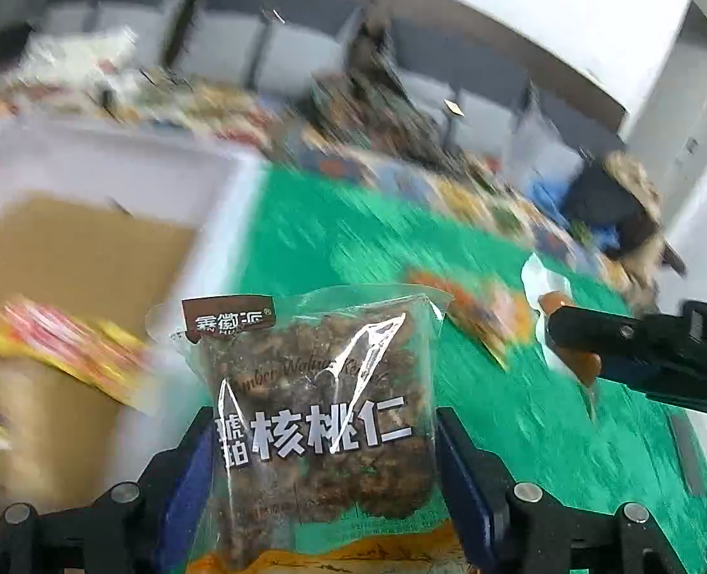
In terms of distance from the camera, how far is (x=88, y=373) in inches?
9.10

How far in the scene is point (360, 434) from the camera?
106 millimetres

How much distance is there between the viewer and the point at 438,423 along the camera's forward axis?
0.106 m

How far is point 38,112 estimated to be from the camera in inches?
26.53

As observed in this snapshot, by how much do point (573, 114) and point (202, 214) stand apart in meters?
1.551

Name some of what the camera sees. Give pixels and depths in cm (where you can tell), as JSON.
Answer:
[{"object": "sausage pack", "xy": [553, 305]}, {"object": "green table", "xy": [543, 437], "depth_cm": 37.0}, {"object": "white bin", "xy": [76, 155], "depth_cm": 34.6}, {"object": "clear walnut-kernel packet", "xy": [319, 418]}]

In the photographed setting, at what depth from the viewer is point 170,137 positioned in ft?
1.180

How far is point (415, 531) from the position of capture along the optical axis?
92mm

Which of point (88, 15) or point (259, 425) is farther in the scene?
point (88, 15)

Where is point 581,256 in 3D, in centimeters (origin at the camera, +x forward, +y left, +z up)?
(111.0, -72.5, 10.5)

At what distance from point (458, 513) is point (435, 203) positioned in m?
0.902

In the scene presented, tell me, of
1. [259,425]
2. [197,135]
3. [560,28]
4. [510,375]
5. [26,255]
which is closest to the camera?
[259,425]

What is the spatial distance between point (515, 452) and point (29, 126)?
2.082 feet

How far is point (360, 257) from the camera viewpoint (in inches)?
19.35

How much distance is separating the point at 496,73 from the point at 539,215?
553 mm

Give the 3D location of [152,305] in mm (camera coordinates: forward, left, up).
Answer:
(316, 176, -15)

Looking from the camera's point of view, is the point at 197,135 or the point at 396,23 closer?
the point at 197,135

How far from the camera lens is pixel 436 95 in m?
1.231
